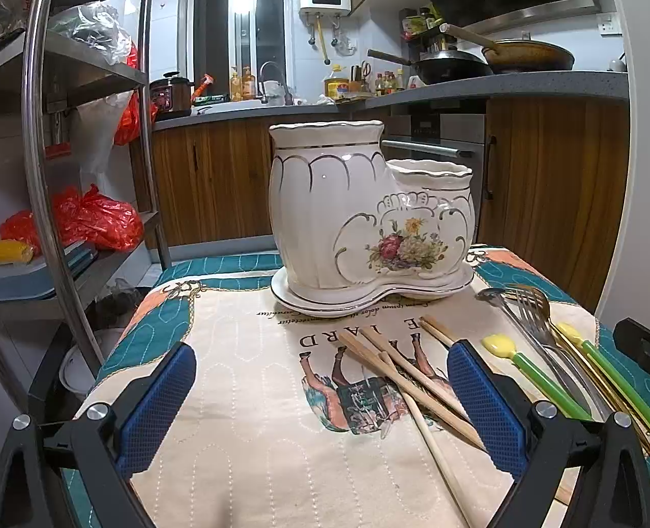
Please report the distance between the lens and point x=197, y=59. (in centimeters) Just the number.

176.9

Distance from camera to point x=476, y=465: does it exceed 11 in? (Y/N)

N

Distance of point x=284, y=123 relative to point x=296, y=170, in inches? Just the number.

57.5

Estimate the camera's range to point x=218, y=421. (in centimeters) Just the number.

15.4

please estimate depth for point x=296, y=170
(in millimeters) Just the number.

198

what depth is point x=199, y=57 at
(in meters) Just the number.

1.767

